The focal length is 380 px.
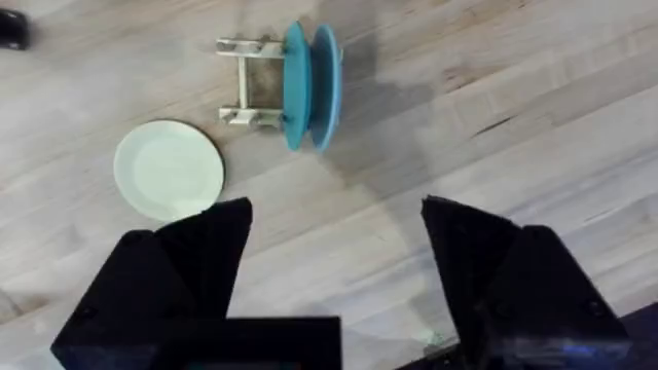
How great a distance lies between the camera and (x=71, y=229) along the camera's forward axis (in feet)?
1.40

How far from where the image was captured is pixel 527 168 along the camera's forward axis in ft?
1.51

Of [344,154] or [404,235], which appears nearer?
[344,154]

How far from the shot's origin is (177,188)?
42.3 centimetres

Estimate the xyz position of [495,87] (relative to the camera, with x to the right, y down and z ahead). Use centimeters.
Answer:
(18.4, -10.5, 42.8)

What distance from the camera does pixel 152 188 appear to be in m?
0.42

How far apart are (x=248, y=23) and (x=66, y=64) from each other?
0.19 m

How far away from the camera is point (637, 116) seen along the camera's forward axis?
1.498 feet

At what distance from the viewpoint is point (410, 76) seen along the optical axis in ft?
1.36

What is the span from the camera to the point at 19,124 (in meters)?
0.39

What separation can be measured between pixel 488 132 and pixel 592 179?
0.519ft

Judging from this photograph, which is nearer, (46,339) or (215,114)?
(215,114)

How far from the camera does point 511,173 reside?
0.46 metres

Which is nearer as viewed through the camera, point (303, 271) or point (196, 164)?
point (196, 164)

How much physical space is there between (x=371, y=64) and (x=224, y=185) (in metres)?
0.21

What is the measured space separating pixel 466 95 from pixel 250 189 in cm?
26.9

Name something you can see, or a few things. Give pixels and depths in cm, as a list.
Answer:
- rack [247,82]: 39.2 cm

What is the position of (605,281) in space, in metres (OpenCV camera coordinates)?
(0.376, 0.140, 0.520)
